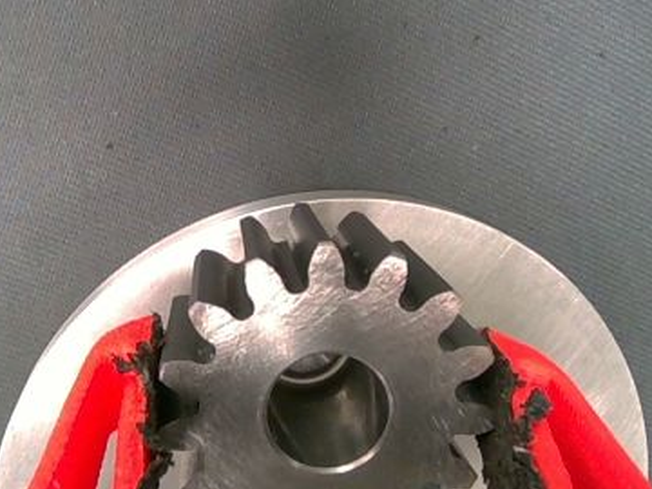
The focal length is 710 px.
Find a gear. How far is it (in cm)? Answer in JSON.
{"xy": [343, 352], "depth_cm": 8.3}
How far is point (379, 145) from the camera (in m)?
0.13
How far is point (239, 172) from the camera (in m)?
0.13
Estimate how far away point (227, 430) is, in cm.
8.4
